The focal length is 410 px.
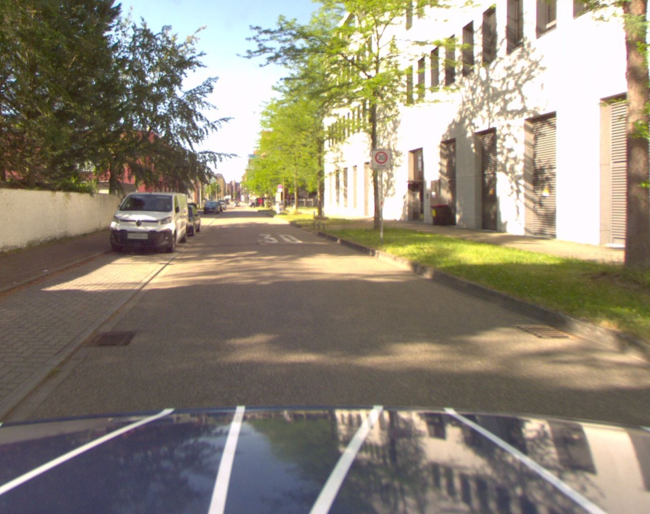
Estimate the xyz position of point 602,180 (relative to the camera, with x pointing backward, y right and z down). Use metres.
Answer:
(-13.33, 7.65, -2.31)

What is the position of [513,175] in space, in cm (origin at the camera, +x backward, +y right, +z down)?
(-1673, 677, -314)

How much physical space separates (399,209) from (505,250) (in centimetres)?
1428

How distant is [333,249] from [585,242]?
737 centimetres

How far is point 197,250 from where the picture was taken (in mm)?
13578

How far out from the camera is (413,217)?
85.5ft

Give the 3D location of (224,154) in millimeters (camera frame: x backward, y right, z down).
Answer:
(-22805, -5996, -6007)

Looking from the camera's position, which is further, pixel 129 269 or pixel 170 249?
pixel 170 249

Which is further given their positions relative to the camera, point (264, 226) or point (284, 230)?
point (264, 226)

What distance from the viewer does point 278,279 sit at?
836 centimetres

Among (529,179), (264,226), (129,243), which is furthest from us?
(264,226)

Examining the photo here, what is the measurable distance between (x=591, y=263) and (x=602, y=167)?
13.4 feet

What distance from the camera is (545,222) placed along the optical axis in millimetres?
16056

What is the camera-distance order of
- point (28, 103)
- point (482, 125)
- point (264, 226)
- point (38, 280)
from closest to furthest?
point (38, 280) < point (28, 103) < point (482, 125) < point (264, 226)

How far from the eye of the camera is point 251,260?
11.0 m

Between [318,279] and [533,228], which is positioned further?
[533,228]

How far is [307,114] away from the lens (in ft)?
87.2

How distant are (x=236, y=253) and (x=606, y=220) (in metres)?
10.7

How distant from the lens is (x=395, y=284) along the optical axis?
8.55m

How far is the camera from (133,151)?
61.9ft

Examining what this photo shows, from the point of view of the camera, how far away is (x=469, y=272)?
842 cm

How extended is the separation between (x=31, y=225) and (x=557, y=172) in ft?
56.1

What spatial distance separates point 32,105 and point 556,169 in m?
17.8
